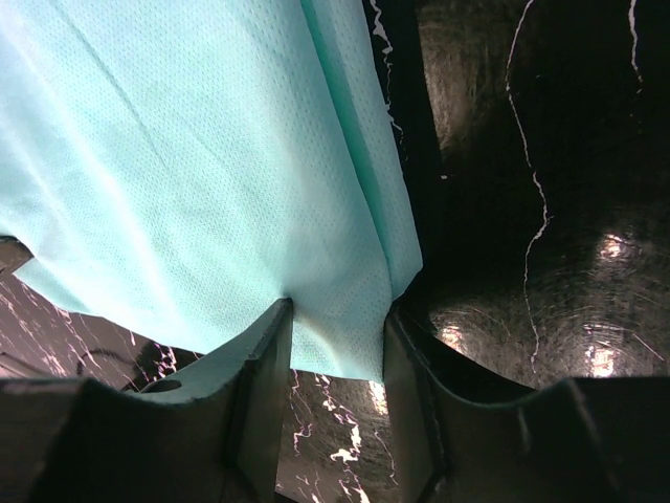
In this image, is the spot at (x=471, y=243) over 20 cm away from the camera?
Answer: No.
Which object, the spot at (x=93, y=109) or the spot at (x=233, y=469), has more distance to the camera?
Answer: The spot at (x=93, y=109).
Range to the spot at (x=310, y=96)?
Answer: 9.9 cm.
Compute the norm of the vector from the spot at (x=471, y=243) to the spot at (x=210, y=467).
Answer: 9.0 cm.
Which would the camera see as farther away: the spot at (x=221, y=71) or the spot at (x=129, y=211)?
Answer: The spot at (x=129, y=211).
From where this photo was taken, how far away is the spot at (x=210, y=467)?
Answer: 6.1 cm.
